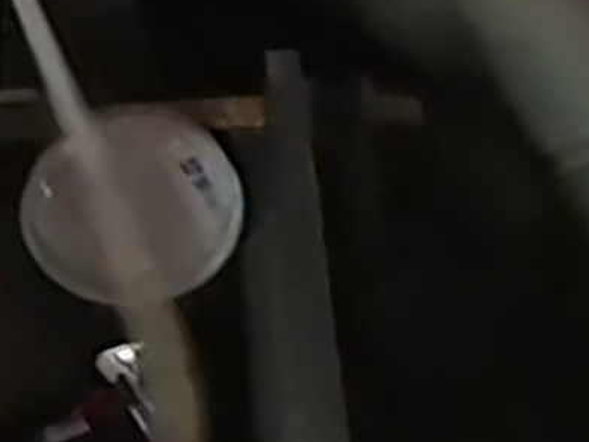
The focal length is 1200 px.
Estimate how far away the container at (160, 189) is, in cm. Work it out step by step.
Opposite edges: (19, 206), (245, 206)
Actual size ≈ 8.8 cm
Apparent size = 245 - 19 = 226 px
Depth = focal length × actual size / apparent size = 1200 × 8.8 / 226 = 46.7 cm
